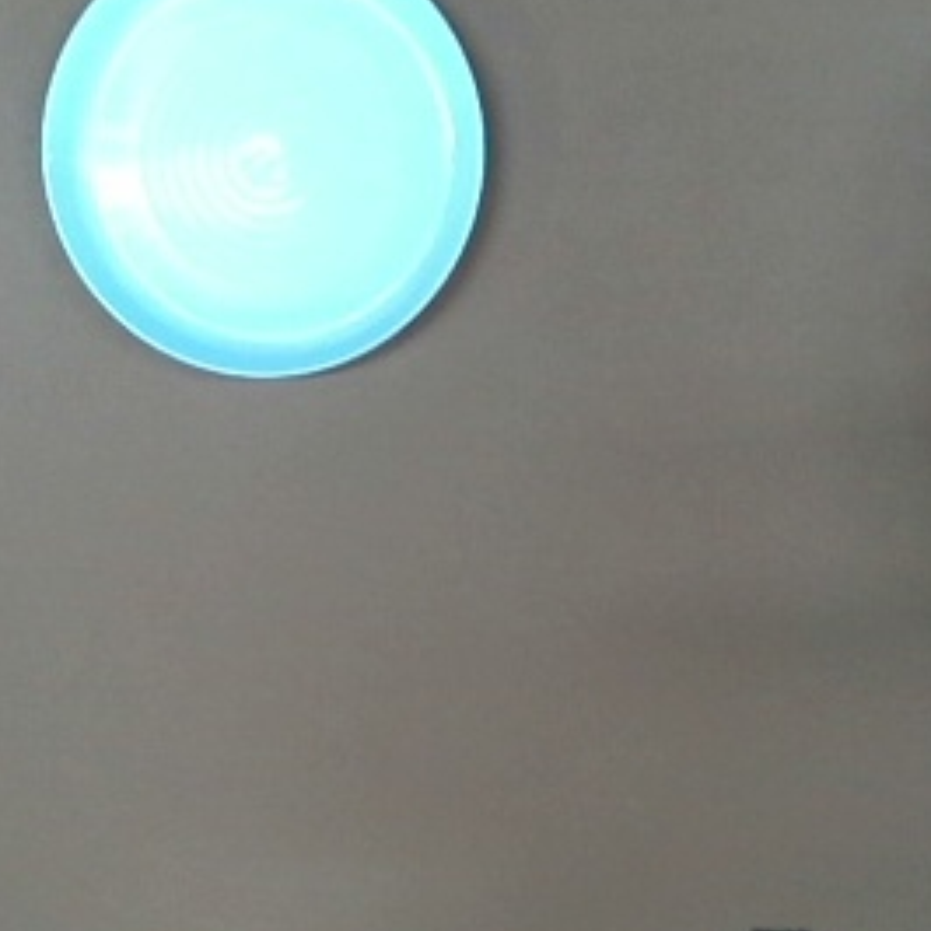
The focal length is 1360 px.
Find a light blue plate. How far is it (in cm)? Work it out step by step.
Pixel: (260, 138)
Opposite edges: (43, 148), (481, 148)
Size in the image = 481 - 43 = 438 px
Actual size ≈ 18.6 cm
Depth = focal length * actual size / size in the image = 1360 * 18.6 / 438 = 57.8 cm
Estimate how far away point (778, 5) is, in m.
0.56
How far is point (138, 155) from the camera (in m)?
0.58
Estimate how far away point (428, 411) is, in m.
0.60
